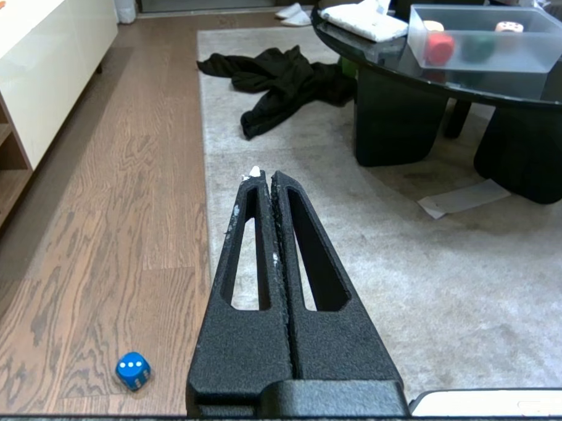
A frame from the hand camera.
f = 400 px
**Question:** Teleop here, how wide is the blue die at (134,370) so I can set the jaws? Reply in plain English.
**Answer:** 0.068 m, roughly.

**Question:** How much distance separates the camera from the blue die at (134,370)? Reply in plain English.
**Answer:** I'd estimate 0.720 m.

